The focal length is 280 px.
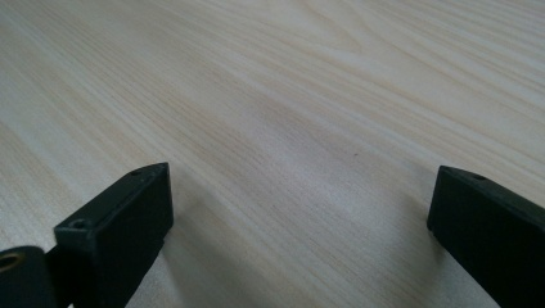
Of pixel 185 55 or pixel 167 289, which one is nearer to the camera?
pixel 167 289

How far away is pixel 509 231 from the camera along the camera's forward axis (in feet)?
0.202

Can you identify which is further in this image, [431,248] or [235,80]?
[235,80]

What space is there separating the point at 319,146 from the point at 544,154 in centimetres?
9.0

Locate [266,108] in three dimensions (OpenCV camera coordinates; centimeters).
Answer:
(-0.2, -2.1, 12.3)

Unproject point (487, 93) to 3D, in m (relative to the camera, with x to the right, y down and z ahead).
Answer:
(0.098, -0.028, 0.125)

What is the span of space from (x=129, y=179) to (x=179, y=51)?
9.2 centimetres

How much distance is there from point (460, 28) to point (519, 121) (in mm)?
57

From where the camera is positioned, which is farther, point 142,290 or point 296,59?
point 296,59

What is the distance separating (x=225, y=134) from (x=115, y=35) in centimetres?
8.8

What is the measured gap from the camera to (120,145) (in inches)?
4.59

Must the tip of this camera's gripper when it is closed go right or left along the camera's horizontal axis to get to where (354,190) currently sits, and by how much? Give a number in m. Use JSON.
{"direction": "right", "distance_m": 0.022}

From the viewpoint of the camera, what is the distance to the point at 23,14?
0.155m

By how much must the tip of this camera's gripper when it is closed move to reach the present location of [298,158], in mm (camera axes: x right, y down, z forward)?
(2, -7, 0)

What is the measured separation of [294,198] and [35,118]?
0.394 ft

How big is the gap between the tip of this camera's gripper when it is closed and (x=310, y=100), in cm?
3.6

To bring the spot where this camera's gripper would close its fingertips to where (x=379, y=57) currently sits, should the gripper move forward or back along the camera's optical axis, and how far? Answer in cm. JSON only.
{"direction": "forward", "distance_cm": 2.3}

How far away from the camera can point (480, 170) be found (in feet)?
0.356

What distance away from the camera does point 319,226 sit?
3.95 inches

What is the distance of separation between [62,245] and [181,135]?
0.072 m

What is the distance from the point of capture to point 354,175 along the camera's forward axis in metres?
0.109

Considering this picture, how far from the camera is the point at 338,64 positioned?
134 mm

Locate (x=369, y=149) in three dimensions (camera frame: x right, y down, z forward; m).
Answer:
(0.040, -0.002, 0.113)

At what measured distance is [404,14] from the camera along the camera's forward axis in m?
0.149

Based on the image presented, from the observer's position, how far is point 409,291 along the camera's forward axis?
0.090 metres
